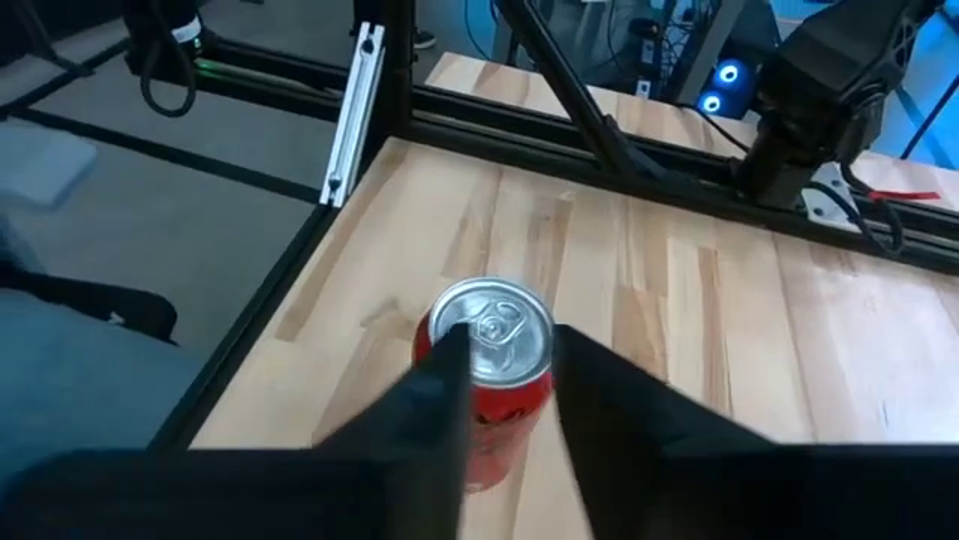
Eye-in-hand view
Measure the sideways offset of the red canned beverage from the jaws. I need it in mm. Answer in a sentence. The lateral offset of the red canned beverage from the gripper fingertips is 5 millimetres to the left.
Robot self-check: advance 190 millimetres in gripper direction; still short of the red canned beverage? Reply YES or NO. NO
